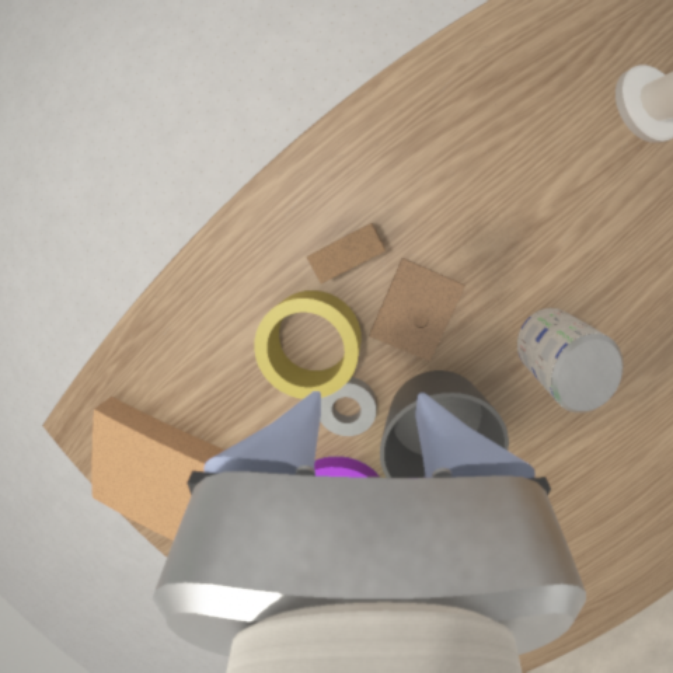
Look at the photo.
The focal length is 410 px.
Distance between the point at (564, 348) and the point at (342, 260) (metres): 0.207
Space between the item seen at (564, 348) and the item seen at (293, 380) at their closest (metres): 0.168
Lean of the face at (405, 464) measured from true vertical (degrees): 7
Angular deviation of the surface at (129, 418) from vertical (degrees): 1
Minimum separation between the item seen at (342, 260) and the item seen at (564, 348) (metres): 0.166
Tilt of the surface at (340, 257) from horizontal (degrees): 0
